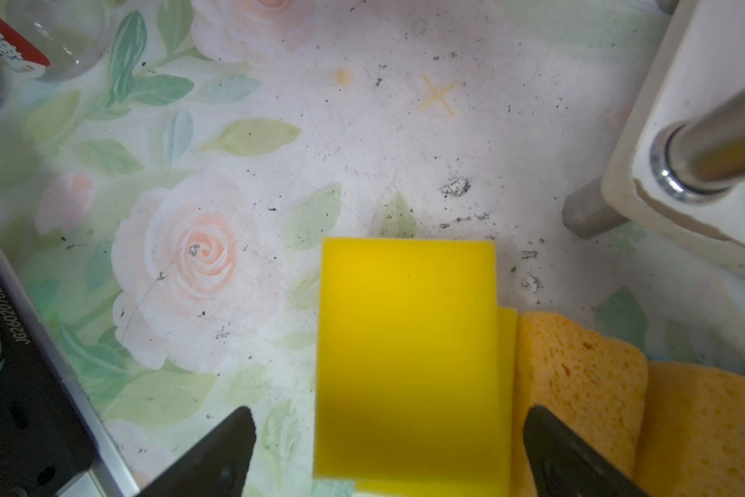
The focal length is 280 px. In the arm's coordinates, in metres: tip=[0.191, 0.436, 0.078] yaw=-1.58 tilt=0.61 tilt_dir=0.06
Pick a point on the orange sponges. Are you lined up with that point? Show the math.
Orange sponges: at (576, 365)
Spot straight below the gripper: (388, 410)
Error right in the picture ≈ 0.086 m
Error up in the picture ≈ 0.010 m
Picture right, in the arm's axes = (cos(yaw), sin(yaw)) = (cos(-1.58), sin(-1.58)) = (-0.009, -1.000)
Picture up, in the arm's axes = (-sin(yaw), cos(yaw)) = (1.000, -0.009)
Move = error right × picture right + error up × picture up = 0.086 × (-0.009, -1.000) + 0.010 × (1.000, -0.009) = (0.009, -0.086) m
Goal = tip + move = (0.191, 0.436) + (0.009, -0.086) = (0.200, 0.350) m
Distance to move = √(0.009² + (-0.086)²) = 0.086 m
Lined up (within 0.02 m)? 0.086 ≥ 0.02, so no
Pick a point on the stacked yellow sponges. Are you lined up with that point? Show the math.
Stacked yellow sponges: at (408, 323)
Spot straight below the gripper: (388, 410)
Error right in the picture ≈ 0.009 m
Error up in the picture ≈ 0.030 m
Picture right, in the arm's axes = (cos(yaw), sin(yaw)) = (cos(-1.58), sin(-1.58)) = (-0.009, -1.000)
Picture up, in the arm's axes = (-sin(yaw), cos(yaw)) = (1.000, -0.009)
Move = error right × picture right + error up × picture up = 0.009 × (-0.009, -1.000) + 0.030 × (1.000, -0.009) = (0.030, -0.009) m
Goal = tip + move = (0.191, 0.436) + (0.030, -0.009) = (0.221, 0.427) m
Distance to move = √(0.030² + (-0.009)²) = 0.031 m
Lined up (within 0.02 m)? 0.031 ≥ 0.02, so no
